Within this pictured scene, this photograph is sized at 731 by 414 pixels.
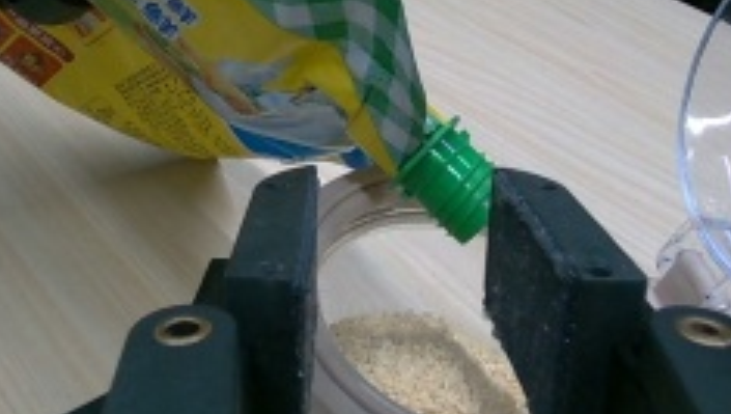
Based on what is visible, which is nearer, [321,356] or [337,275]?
[321,356]

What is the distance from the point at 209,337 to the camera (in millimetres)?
68

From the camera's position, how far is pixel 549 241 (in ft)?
0.265

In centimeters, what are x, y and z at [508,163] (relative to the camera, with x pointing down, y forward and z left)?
(-2.1, 32.6, -6.8)

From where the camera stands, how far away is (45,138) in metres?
0.285

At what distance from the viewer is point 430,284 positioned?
26.1 centimetres

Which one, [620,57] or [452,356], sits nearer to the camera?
[452,356]

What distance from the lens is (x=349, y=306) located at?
24.6cm

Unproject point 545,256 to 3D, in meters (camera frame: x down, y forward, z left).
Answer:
(0.006, 0.080, -0.021)

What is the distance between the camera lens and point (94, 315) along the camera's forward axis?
0.225 m

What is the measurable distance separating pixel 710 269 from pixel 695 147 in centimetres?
2.5

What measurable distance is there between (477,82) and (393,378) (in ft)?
0.822

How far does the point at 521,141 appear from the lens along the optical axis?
34.3cm

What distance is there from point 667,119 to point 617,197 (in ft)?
0.303

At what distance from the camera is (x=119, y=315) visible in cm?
22.7

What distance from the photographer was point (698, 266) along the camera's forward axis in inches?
5.46

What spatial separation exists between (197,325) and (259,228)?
1.7 cm

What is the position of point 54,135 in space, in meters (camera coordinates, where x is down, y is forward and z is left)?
(-0.031, 0.287, 0.134)

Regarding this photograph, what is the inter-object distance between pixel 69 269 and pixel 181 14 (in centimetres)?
13.2

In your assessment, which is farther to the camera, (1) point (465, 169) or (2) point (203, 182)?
(2) point (203, 182)

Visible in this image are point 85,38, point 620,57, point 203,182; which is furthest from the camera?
point 620,57

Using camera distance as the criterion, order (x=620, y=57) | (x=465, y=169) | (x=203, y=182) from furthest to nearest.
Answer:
(x=620, y=57), (x=203, y=182), (x=465, y=169)

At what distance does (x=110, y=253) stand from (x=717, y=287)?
0.196 metres
